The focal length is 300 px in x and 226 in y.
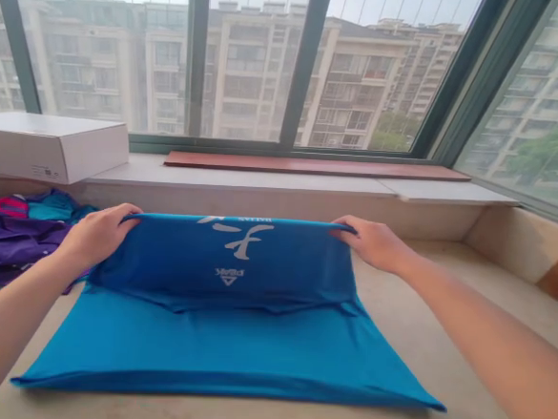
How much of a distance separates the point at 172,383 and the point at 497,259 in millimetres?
829

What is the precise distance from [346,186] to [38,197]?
68.9 cm

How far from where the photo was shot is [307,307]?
53.9 centimetres

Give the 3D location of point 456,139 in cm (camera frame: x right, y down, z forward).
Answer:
(51.7, -28.2, 101.4)

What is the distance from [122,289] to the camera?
484 mm

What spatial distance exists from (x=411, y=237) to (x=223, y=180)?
52.2 centimetres

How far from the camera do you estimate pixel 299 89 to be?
81.7 centimetres

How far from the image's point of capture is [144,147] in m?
0.823

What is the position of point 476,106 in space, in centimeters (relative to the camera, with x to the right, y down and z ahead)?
(54.1, -38.8, 95.9)

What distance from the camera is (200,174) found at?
0.703m

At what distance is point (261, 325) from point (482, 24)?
1.093 metres

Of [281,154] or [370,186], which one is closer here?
[370,186]

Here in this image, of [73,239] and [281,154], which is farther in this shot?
[281,154]

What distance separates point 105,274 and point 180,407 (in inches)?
10.70

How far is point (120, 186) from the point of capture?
62.9 centimetres

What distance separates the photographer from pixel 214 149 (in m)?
0.881

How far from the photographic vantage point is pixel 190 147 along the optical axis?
86.1 centimetres

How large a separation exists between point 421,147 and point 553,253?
51.7 centimetres

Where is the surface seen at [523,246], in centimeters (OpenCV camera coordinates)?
(52.8, 10.5, 80.3)

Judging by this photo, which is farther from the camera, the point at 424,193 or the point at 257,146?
the point at 257,146

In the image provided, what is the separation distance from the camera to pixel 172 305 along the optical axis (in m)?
0.479
